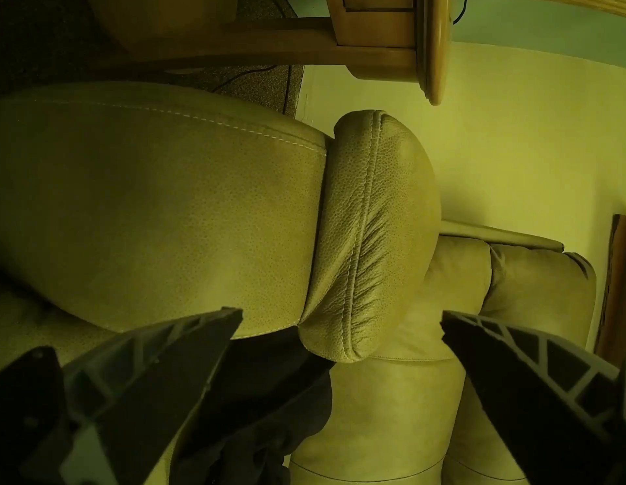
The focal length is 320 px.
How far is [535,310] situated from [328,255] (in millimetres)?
620

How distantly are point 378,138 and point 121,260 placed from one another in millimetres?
165

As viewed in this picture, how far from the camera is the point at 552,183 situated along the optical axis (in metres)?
1.014

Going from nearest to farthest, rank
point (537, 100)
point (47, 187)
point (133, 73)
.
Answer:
point (47, 187) → point (133, 73) → point (537, 100)

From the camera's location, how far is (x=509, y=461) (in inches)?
23.95

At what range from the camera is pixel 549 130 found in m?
1.010

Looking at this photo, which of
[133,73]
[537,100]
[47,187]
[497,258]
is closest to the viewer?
[47,187]

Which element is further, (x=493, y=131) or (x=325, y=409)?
(x=493, y=131)

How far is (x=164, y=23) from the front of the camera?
0.525 meters

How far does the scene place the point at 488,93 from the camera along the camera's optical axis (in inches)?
42.48

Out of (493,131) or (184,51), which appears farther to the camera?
(493,131)

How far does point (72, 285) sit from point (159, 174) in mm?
82

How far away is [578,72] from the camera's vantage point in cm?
96.0

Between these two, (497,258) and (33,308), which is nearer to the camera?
(33,308)

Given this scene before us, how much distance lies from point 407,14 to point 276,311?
32.2cm

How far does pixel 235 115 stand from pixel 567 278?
770 millimetres

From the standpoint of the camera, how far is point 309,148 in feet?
0.640

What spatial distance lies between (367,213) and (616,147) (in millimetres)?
1341

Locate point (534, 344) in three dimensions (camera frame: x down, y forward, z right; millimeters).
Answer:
(26, 72, 56)

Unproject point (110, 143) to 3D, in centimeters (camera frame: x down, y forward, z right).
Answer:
(-5.0, 15.8, -10.6)

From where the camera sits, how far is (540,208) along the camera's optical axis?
3.380ft

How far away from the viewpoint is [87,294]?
168mm

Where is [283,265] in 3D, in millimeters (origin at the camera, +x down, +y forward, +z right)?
(14, 197, -18)
